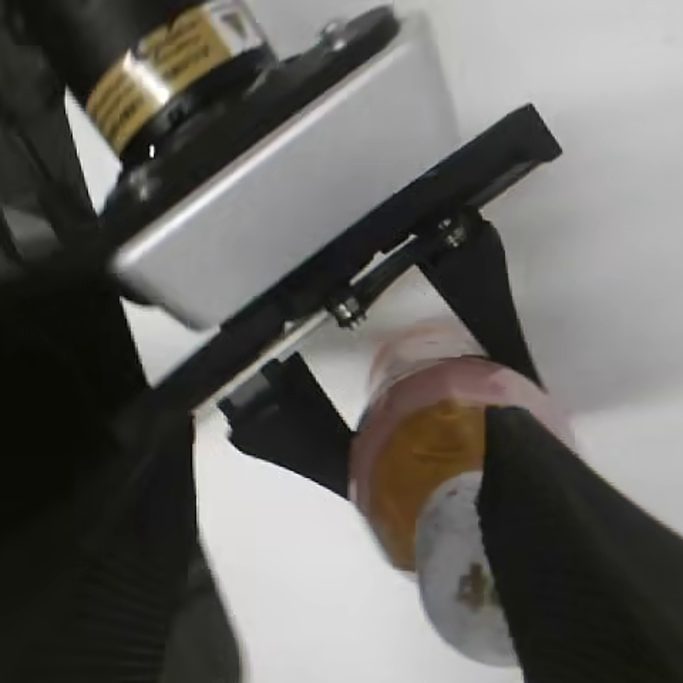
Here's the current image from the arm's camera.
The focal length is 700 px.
Operator: For alignment with the cap near (x=468, y=586), how should the TCP move across and up or down in its own frame?
Robot: right 2.1 cm, then down 1.9 cm
